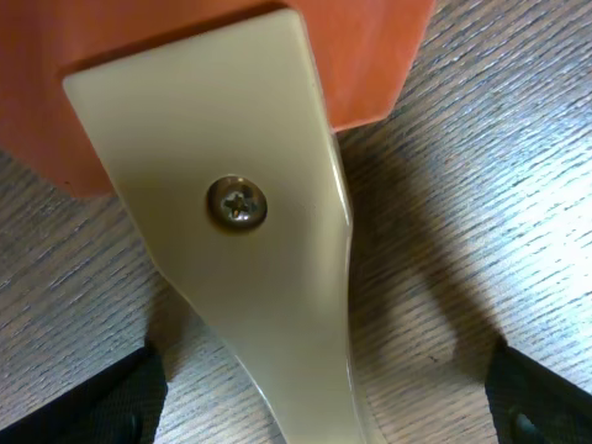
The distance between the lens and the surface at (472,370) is 9 centimeters.
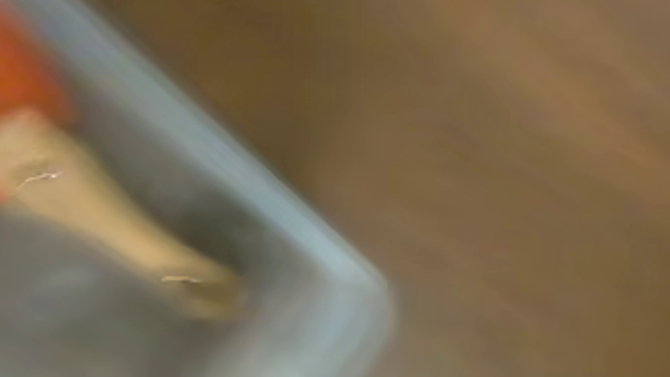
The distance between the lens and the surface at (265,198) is 33 centimeters.
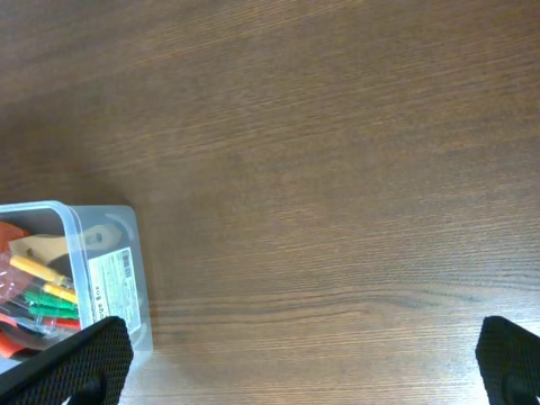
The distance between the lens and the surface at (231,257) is 37 centimeters.
